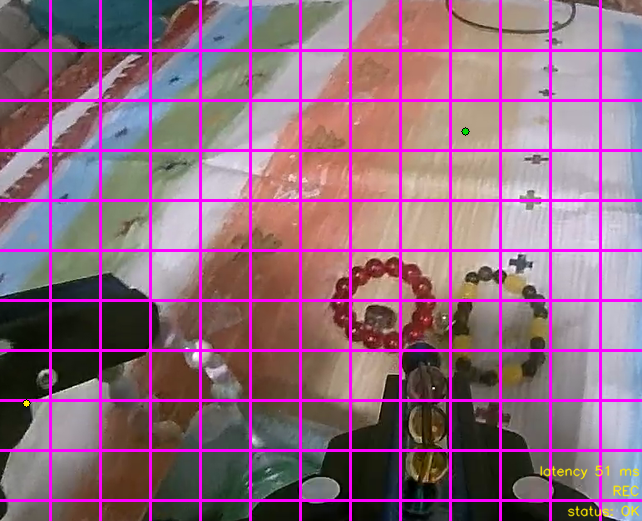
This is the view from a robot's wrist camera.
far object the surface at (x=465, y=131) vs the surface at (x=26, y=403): the surface at (x=465, y=131)
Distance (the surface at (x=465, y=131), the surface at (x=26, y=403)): 41.5 cm
